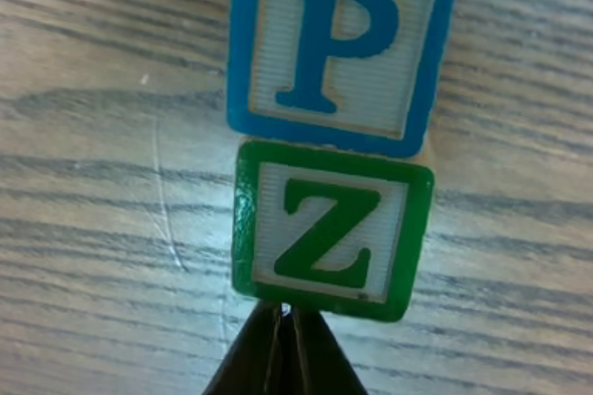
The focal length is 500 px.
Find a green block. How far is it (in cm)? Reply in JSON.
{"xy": [330, 209], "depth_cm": 8.2}
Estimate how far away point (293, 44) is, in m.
0.076
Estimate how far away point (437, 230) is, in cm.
11.0
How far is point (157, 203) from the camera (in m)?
0.121
